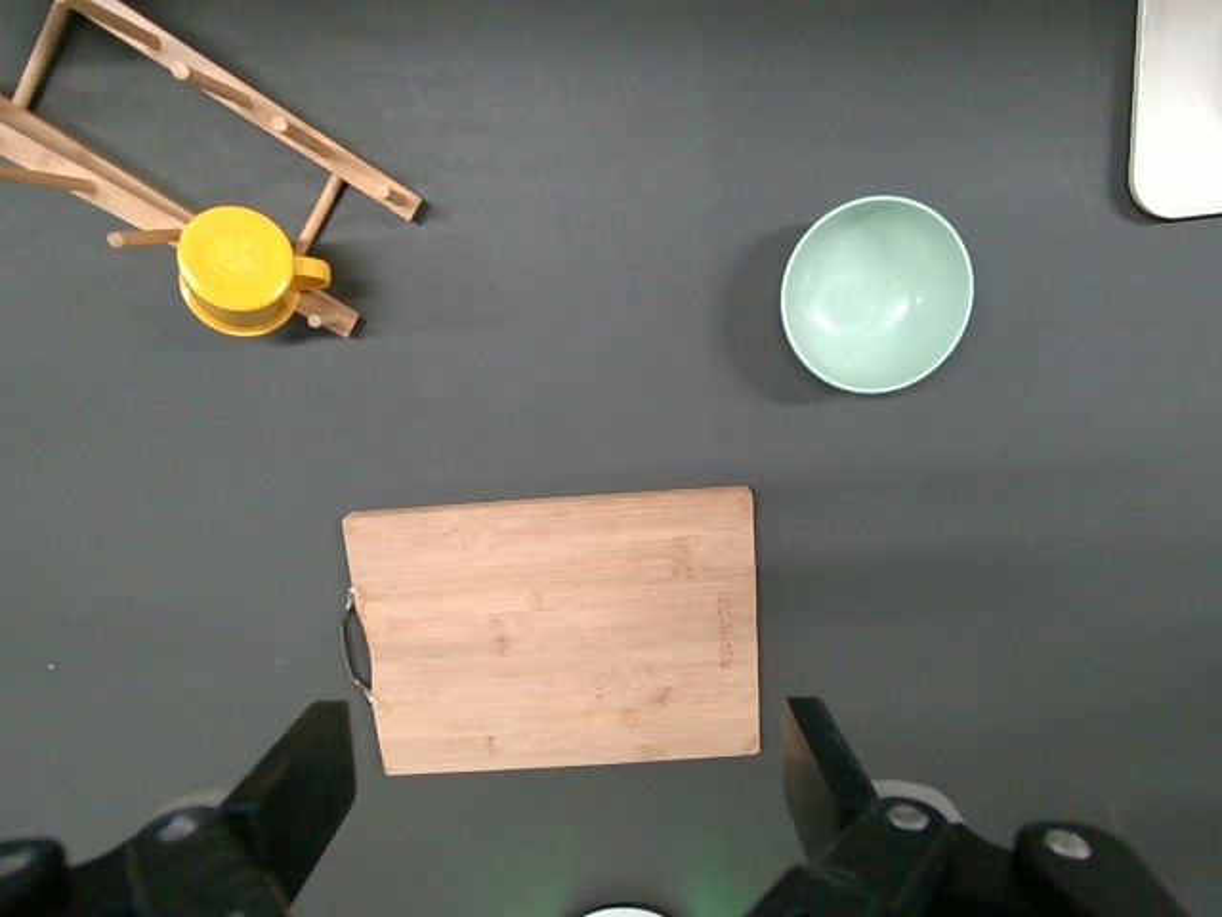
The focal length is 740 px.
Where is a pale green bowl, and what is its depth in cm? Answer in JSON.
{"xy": [877, 295], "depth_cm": 55.3}
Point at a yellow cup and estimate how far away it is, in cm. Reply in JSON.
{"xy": [237, 270], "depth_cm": 46.0}
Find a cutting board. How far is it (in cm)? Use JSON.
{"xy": [554, 627], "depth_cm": 61.5}
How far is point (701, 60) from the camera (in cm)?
53.0
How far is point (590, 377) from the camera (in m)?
0.581
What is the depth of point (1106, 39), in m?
0.526
